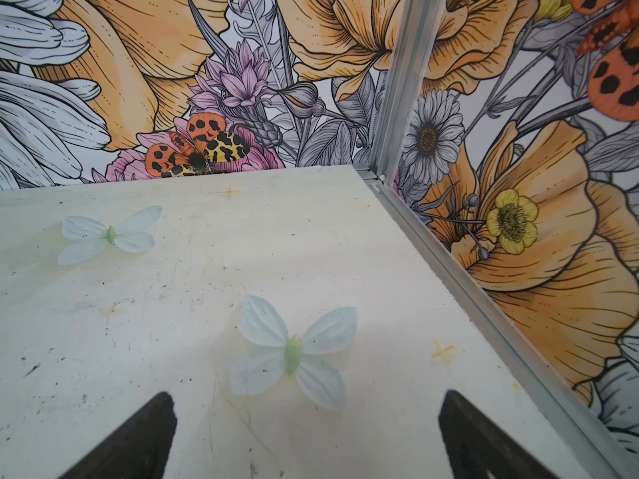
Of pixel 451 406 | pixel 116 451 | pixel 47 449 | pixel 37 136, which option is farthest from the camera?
pixel 37 136

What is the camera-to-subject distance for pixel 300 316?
24.2 centimetres

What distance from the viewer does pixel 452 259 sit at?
367 millimetres

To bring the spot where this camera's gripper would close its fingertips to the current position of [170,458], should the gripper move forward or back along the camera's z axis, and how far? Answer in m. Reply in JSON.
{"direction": "forward", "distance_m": 0.065}

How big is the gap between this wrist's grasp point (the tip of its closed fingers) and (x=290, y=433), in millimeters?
107

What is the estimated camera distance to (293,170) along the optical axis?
0.435 m

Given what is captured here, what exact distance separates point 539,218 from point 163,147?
47.9 cm

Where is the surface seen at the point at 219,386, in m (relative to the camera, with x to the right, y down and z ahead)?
(-0.074, 0.102, 0.192)

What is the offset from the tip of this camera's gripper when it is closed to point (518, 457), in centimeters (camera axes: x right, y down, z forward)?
(5.2, -0.6, -2.9)

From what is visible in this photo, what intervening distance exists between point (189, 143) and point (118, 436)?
409 millimetres

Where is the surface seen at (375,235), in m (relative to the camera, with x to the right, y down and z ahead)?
(0.068, -0.003, 0.338)

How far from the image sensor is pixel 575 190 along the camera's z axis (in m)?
0.249

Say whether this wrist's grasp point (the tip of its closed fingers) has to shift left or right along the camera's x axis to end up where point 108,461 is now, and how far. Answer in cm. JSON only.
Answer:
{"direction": "left", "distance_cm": 4.7}

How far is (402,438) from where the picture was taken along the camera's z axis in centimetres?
18.0

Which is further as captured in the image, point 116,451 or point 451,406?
point 451,406

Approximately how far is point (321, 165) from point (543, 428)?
425 mm

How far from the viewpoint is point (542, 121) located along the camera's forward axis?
0.271 meters

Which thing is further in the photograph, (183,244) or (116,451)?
(183,244)

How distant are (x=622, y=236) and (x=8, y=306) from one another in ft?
1.686

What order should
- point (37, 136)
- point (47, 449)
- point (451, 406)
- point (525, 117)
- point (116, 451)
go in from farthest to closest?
point (37, 136)
point (525, 117)
point (47, 449)
point (451, 406)
point (116, 451)

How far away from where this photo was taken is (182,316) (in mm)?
230

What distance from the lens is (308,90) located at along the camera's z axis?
0.419 m

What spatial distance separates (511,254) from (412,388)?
19.5 centimetres

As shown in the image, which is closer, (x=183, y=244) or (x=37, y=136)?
(x=183, y=244)

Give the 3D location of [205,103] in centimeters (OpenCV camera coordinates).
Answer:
(-16.3, -18.0, 38.1)

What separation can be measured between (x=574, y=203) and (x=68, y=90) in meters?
0.558

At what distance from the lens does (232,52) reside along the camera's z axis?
358mm
